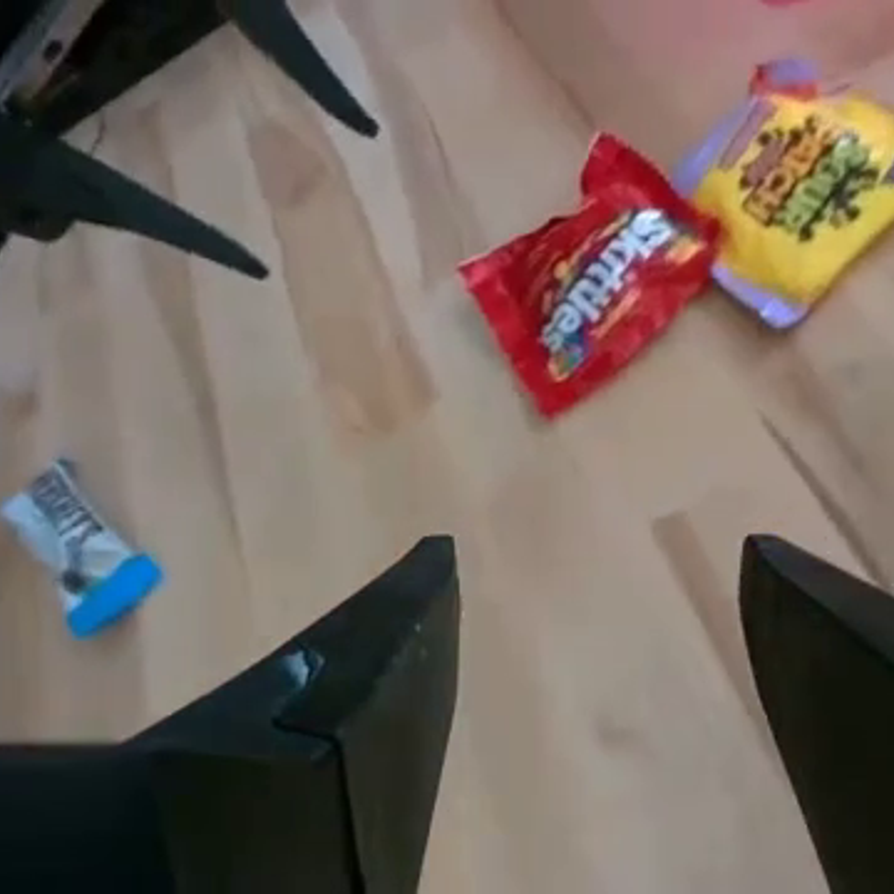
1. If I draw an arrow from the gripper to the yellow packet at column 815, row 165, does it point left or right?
Right
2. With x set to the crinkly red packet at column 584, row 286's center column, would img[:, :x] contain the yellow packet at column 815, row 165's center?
No
